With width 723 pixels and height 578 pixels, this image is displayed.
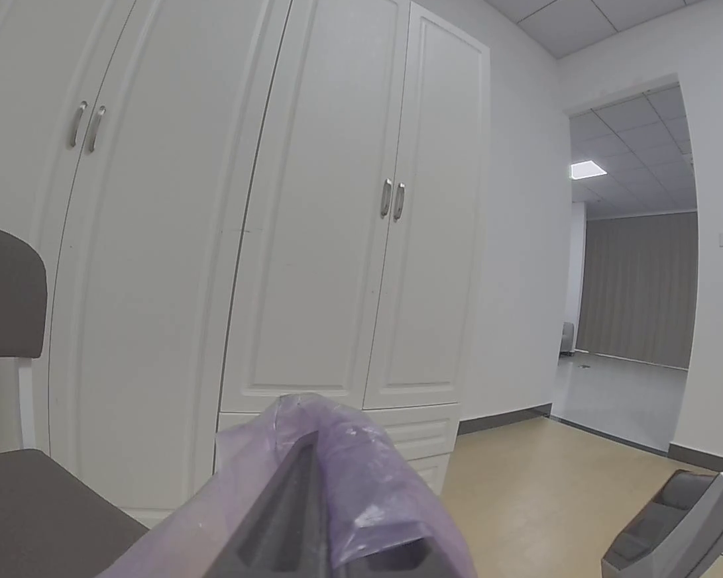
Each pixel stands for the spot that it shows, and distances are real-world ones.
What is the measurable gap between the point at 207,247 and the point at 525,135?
224.6 centimetres

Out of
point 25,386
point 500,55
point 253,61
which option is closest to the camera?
point 25,386

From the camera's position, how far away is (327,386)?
2.933 feet

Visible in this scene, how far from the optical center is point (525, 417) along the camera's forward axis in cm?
229.8

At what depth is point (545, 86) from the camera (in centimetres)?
226.9

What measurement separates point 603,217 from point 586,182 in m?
1.590

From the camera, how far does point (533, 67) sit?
219.2 centimetres

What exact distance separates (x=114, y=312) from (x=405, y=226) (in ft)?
2.581

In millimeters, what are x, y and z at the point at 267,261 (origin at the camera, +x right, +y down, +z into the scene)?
(-225, -64, 799)

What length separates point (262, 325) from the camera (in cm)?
80.5

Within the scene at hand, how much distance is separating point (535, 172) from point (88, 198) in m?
2.475

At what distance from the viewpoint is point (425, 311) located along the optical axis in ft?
3.442

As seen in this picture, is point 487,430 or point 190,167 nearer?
point 190,167

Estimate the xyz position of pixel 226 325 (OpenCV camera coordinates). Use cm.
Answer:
(-31.2, 8.8, 76.2)

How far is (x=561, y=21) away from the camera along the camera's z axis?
76.19 inches

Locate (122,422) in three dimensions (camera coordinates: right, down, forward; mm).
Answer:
(-537, 319, 652)

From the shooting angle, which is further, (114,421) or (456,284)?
(456,284)

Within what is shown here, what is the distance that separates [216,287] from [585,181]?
598.1cm

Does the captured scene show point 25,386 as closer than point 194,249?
Yes

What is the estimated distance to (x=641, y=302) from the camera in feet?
16.528

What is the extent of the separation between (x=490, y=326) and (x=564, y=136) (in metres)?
1.715

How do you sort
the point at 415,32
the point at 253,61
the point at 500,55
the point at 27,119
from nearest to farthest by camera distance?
the point at 27,119, the point at 253,61, the point at 415,32, the point at 500,55

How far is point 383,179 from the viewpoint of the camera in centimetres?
94.1
